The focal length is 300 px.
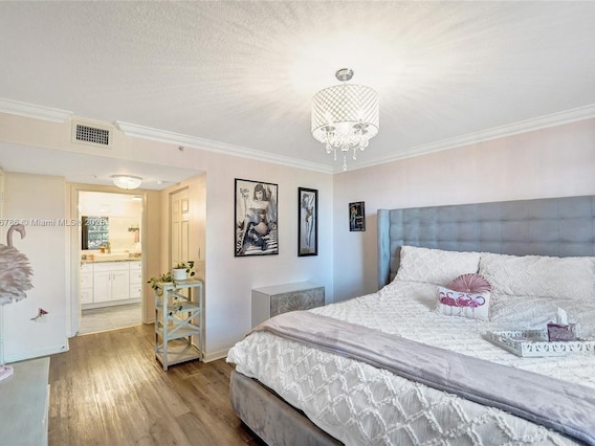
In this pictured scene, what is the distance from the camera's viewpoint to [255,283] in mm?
3689

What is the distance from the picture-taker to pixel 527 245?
2.63 meters

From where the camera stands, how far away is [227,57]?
1705mm

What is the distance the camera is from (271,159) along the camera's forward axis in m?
3.82

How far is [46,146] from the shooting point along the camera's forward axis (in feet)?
8.06

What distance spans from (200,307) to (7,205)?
2.33 meters

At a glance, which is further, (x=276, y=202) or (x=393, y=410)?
(x=276, y=202)

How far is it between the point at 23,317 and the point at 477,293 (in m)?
4.56

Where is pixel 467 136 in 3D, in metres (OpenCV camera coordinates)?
(1.78, -0.90, 3.05)

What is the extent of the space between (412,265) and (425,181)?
40.8 inches

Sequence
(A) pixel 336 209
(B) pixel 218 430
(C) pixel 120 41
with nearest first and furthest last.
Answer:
(C) pixel 120 41
(B) pixel 218 430
(A) pixel 336 209

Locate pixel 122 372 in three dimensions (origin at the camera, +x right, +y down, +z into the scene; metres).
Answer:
(-1.74, 1.48, 3.00)

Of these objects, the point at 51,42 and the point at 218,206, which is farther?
the point at 218,206

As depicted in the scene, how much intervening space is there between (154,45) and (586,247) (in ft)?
11.1

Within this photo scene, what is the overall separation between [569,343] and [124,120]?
348 centimetres

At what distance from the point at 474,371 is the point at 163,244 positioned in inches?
173

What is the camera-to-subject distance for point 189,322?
3.50 metres

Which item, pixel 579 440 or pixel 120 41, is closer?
pixel 579 440

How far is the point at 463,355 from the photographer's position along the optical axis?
4.70 feet

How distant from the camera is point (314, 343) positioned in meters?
1.73

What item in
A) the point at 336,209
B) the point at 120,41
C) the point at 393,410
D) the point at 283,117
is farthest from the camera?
the point at 336,209

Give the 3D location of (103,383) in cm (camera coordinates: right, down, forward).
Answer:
(-177, 147, 278)

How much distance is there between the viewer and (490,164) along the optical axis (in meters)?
2.95
